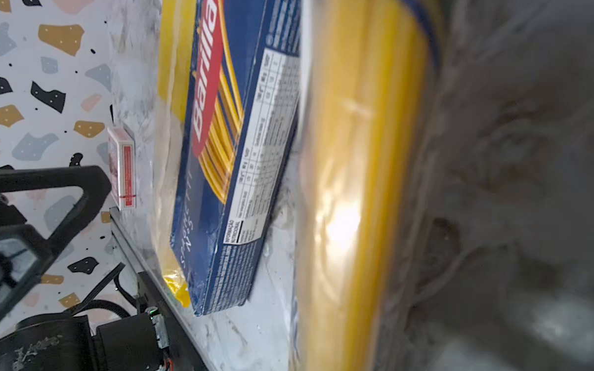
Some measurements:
Looking at point <475, 107> and point <583, 140>, what sits nearer the lens is point <583, 140>.
distance from point <240, 79> to point <475, 107> is roughly 9.5 cm
Between point <532, 331> and point <583, 140>, the distance is 5.2 cm.
The distance from the camera to point <33, 153> comes out to 55.6 cm.
